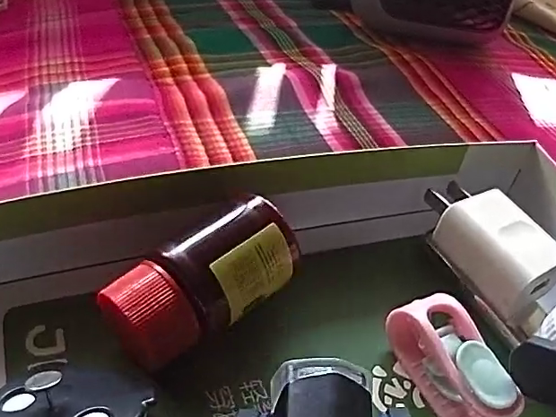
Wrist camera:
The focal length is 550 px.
> Is the left half of the image free of the black round disc at x=65, y=414? Format: JSON
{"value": "no"}
> If the photo is cropped starting at the lower edge, would the brown red-capped bottle at x=212, y=275 be removed before the pink clip at x=450, y=365? Format: JSON
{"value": "no"}
> Suppose the white charger at x=499, y=244 is to be moved into the brown red-capped bottle at x=212, y=275's column of the photo. Is the needed shift toward the right? Format: JSON
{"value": "no"}
> Viewing this photo the right way up, on which side of the brown red-capped bottle at x=212, y=275 does the black round disc at x=65, y=414 appear: right or left? Format: JSON
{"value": "left"}
> Reading the picture upward from its lower edge, which comes last, the white charger at x=499, y=244 or the black round disc at x=65, y=414? Format: JSON
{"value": "the white charger"}
